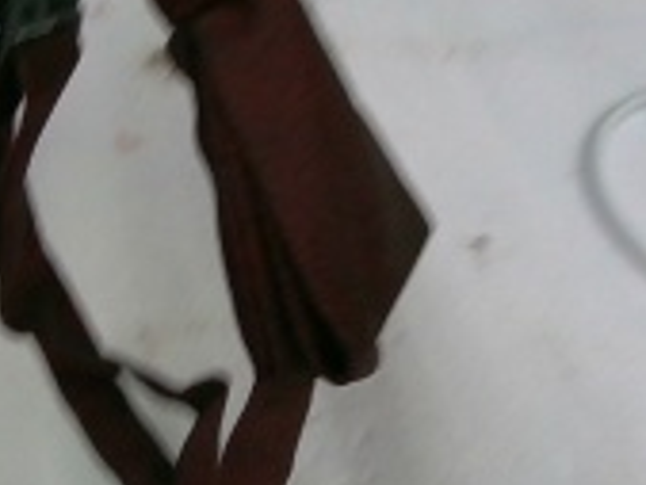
### Identify whichever of the point at (x=609, y=78) and the point at (x=403, y=437) lies farther from the camera. Answer in a sentence.
The point at (x=609, y=78) is the more distant one.

### What's the camera depth reading for the point at (x=586, y=311)? Answer in a sentence.
It's about 28.1 cm away.

### Quick one: depth of the point at (x=407, y=391)? Answer in a sentence.
The depth is 25.4 cm.

### Relative to the camera, is the point at (x=319, y=444) nearer than the point at (x=540, y=219)? Reply YES or NO.
YES

### Say the depth of the point at (x=78, y=189). Answer in a sentence.
The camera is 30.0 cm from the point at (x=78, y=189).

### Distance between the point at (x=78, y=189) and the point at (x=407, y=391) please
Tell me briefly.
Roughly 13.9 cm in a straight line.

